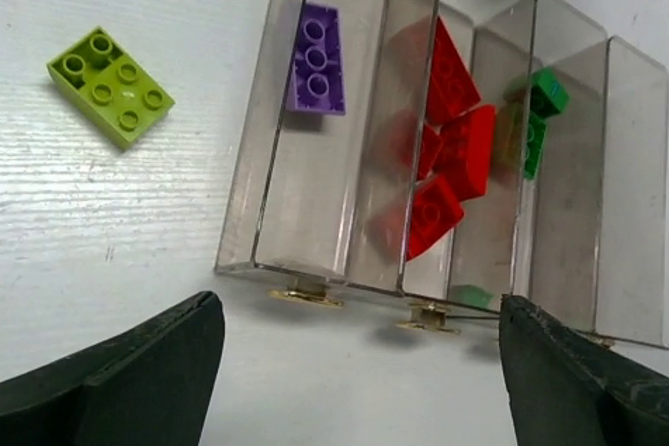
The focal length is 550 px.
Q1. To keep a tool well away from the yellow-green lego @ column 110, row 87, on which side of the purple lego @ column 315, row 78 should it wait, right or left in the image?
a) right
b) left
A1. a

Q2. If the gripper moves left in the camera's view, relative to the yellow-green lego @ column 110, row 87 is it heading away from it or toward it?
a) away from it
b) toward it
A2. b

